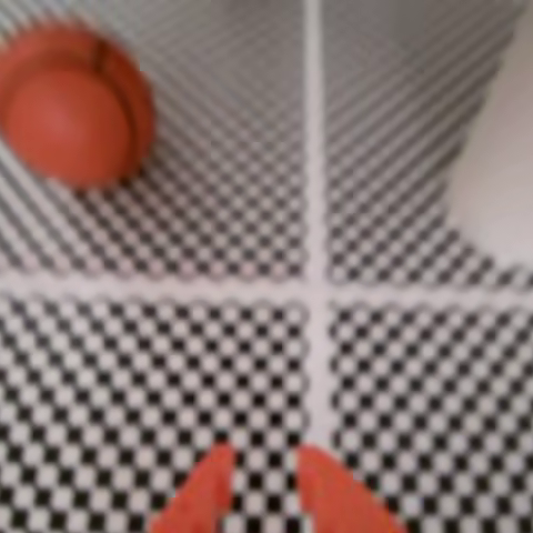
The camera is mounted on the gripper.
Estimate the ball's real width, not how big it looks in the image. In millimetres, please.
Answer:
The true width of the ball is 52 millimeters.
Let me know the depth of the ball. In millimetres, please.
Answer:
Measured from the camera, the ball is 125 millimeters away.
